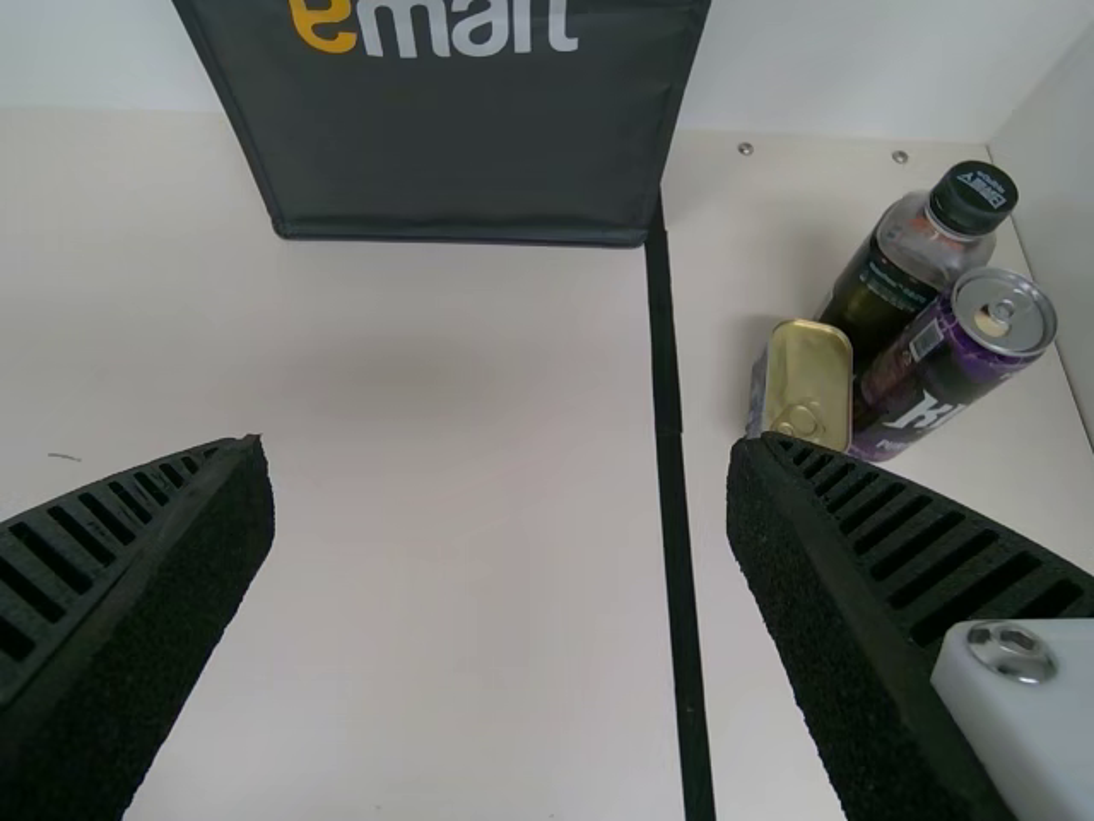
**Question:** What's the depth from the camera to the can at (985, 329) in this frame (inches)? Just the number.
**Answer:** 13.5

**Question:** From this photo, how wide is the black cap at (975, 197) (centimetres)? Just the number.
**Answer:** 3.8

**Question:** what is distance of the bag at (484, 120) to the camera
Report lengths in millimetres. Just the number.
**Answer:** 413

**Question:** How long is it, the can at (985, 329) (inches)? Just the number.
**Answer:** 5.3

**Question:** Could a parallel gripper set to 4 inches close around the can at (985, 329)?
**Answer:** Yes

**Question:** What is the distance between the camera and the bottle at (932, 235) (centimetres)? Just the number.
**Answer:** 38.2

